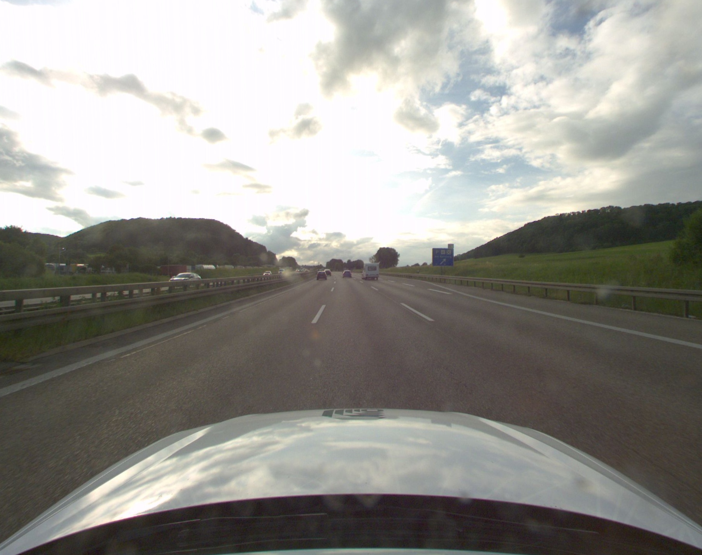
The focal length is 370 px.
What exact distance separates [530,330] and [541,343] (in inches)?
60.6

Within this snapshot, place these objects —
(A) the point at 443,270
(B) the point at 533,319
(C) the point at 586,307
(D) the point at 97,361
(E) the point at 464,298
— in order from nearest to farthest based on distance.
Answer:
(D) the point at 97,361
(B) the point at 533,319
(C) the point at 586,307
(E) the point at 464,298
(A) the point at 443,270

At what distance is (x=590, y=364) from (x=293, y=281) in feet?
141

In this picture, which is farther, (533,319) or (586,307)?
(586,307)

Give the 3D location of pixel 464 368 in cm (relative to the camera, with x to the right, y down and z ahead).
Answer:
(172, 136, 574)

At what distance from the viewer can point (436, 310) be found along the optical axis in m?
13.7

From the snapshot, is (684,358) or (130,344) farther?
(130,344)

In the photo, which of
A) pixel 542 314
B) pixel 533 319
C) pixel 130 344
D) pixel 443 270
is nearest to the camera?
pixel 130 344

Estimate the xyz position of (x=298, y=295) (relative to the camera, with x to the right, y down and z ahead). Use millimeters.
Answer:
(-3431, 1139, 24208)

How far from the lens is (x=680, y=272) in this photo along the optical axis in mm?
17108

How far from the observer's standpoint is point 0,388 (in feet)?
16.8

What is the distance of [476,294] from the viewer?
21934mm

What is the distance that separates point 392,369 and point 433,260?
4854cm

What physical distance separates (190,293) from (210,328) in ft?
16.9

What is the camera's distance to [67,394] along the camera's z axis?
4.85 m

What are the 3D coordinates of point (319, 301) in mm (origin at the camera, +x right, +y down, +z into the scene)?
(-1626, 1199, 18938)

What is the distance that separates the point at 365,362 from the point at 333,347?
4.56 ft

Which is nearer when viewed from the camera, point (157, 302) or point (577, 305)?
point (157, 302)

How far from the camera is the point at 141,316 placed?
11.1m

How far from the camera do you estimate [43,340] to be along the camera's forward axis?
753cm

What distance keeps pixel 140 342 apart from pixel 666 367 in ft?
32.5

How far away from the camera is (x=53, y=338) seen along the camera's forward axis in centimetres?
768

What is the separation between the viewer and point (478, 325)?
10.0 m
